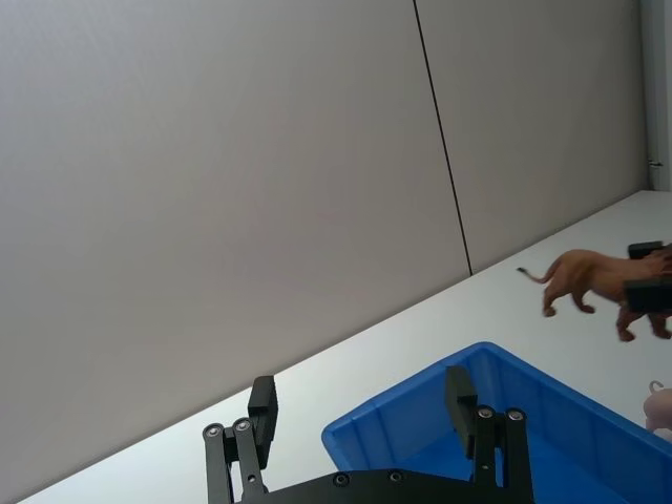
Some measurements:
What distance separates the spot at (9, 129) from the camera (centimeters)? Around 41.9cm
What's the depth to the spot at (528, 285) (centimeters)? Around 59.7cm
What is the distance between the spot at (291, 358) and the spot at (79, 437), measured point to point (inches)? Around 10.7in
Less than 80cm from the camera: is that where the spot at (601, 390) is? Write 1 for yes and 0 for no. 1
